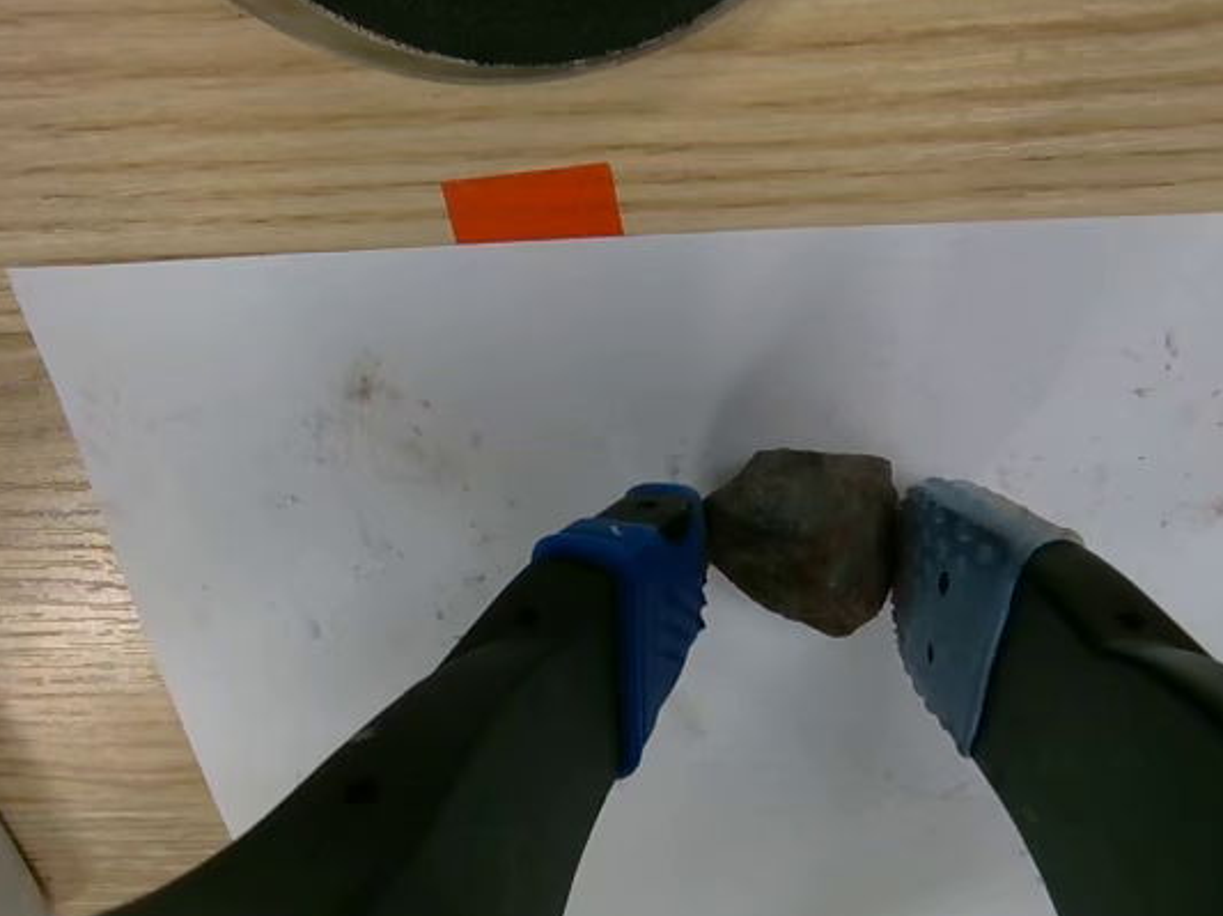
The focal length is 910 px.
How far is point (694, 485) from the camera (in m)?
0.12
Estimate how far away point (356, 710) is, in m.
0.14
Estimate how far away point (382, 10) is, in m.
0.09
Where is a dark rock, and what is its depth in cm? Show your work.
Position in the image: (804, 522)
Edges: (710, 542), (896, 542)
Size in the image = 896 - 710 = 186 px
Real size ≈ 2.7 cm
Distance from the camera = focal length · real size / size in the image = 910 · 2.7 / 186 = 13.2 cm
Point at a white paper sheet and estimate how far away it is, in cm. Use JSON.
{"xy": [336, 441], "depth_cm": 12.0}
